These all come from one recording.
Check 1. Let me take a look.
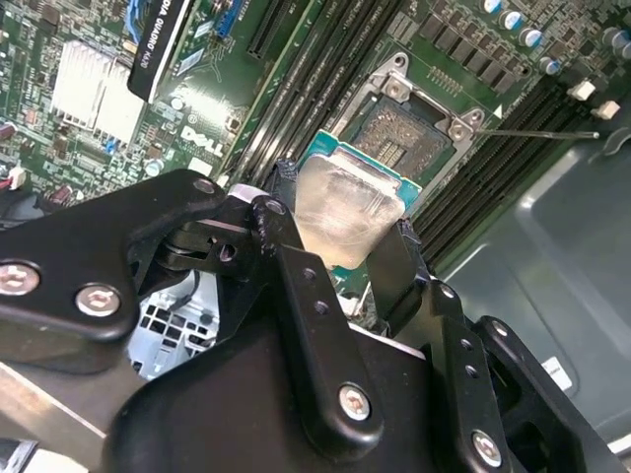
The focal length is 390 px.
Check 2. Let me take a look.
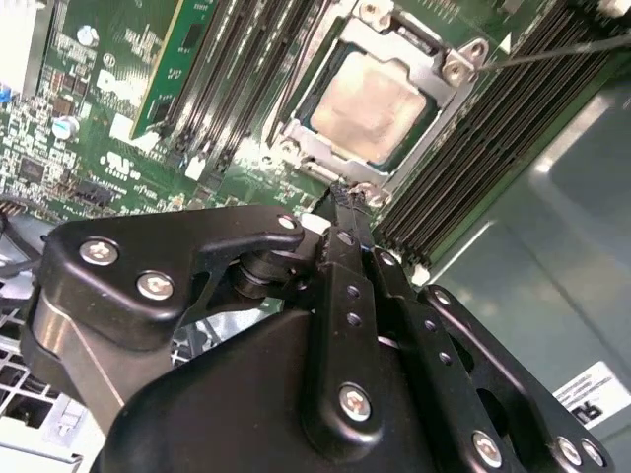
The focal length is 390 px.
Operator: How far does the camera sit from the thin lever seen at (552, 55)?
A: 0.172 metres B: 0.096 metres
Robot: A
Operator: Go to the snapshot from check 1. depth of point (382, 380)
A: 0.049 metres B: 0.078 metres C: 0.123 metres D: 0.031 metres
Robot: B
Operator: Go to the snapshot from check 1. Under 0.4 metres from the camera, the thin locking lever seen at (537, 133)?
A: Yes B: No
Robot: A
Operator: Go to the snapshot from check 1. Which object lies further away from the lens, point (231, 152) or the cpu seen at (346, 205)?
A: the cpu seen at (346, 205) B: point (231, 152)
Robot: B
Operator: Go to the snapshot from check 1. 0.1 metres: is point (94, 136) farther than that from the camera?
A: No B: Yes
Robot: B
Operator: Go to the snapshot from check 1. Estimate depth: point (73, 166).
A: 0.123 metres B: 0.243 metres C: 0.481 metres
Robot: B
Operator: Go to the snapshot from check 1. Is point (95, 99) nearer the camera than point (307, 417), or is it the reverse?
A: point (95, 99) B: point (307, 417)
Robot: B
